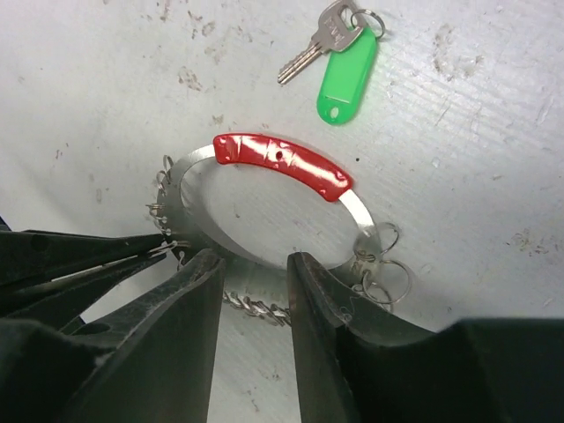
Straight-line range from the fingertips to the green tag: 0.11 metres.
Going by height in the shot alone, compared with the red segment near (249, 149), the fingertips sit lower.
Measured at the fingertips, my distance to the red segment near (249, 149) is 0.09 metres.
